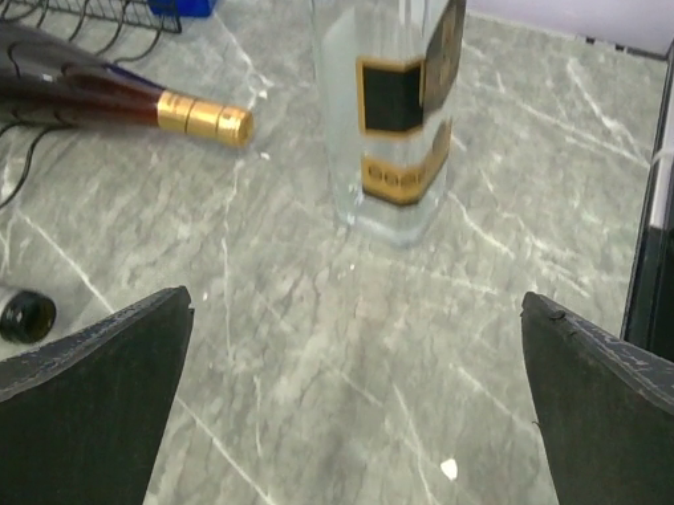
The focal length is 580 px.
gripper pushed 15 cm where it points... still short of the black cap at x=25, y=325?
No.
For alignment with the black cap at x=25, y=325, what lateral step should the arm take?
Left: 6.9 in.
